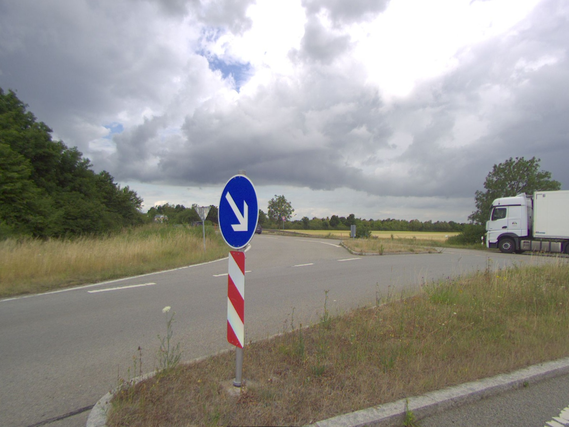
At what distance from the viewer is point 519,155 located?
35390 millimetres

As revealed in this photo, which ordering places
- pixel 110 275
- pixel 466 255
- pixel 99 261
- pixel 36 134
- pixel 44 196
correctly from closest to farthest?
pixel 110 275, pixel 99 261, pixel 466 255, pixel 44 196, pixel 36 134

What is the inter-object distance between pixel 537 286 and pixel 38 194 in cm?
2377

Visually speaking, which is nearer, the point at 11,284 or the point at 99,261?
the point at 11,284

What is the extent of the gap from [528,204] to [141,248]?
2392cm

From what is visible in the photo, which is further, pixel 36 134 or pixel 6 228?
pixel 36 134

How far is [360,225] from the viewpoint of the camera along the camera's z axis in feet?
155

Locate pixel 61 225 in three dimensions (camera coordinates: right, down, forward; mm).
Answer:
(-14644, 726, 22372)

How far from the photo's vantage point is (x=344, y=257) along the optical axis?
566 inches

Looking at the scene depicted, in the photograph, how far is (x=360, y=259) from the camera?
13605 mm

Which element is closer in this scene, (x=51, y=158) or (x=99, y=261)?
(x=99, y=261)

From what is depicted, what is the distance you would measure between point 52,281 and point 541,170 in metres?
40.0

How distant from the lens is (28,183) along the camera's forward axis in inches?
809

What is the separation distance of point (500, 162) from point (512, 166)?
1104 mm

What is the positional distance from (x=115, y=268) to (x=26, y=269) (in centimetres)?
242

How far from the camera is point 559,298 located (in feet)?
21.0

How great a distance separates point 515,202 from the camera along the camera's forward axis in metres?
24.3

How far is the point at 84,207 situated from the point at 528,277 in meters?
25.5

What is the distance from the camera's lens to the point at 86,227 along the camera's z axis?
24.6 m

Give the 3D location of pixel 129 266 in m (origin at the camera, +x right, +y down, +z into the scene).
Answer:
(-5.26, 1.73, 11.65)

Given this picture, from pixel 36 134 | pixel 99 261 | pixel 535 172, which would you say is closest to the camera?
pixel 99 261

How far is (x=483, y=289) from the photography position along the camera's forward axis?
695cm

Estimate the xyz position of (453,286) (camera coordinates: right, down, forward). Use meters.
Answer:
(3.26, 1.37, 6.90)
